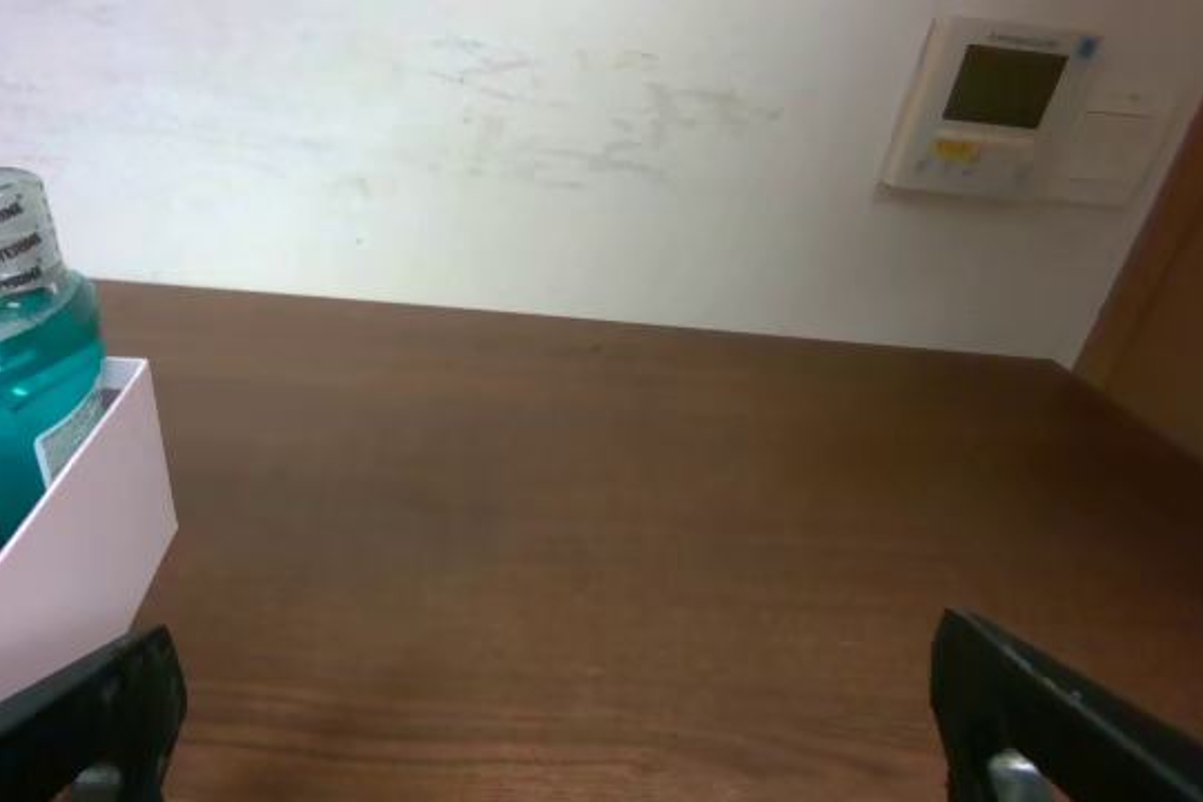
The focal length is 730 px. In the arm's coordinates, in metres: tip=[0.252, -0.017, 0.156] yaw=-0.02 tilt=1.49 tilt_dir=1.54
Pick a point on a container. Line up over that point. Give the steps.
Container: at (70, 531)
Where the gripper would land: below the image
Gap right in the image ≈ -0.144 m
Gap up in the image ≈ 0.122 m
Image right, in the arm's axes = (cos(yaw), sin(yaw)) = (cos(-0.02), sin(-0.02)) = (1.000, -0.020)
Image up, in the arm's axes = (-sin(yaw), cos(yaw)) = (0.020, 1.000)
Move = gap right · image right + gap up · image up = -0.144 · (1.000, -0.020) + 0.122 · (0.020, 1.000) = (-0.142, 0.125) m
Goal = tip + move = (0.252, -0.017) + (-0.142, 0.125) = (0.110, 0.108) m
Distance to move = √((-0.142)² + 0.125²) = 0.189 m
Lined up before moving (within 0.02 m)? 0.189 ≥ 0.02, so no
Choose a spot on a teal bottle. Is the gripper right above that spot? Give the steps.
Teal bottle: at (21, 355)
Where the gripper would land: below the image
Gap right in the image ≈ -0.162 m
Gap up in the image ≈ 0.144 m
Image right, in the arm's axes = (cos(yaw), sin(yaw)) = (cos(-0.02), sin(-0.02)) = (1.000, -0.020)
Image up, in the arm's axes = (-sin(yaw), cos(yaw)) = (0.020, 1.000)
Move = gap right · image right + gap up · image up = -0.162 · (1.000, -0.020) + 0.144 · (0.020, 1.000) = (-0.159, 0.147) m
Goal = tip + move = (0.252, -0.017) + (-0.159, 0.147) = (0.093, 0.130) m
Distance to move = √((-0.159)² + 0.147²) = 0.217 m
Lined up (within 0.02 m)? 0.217 ≥ 0.02, so no
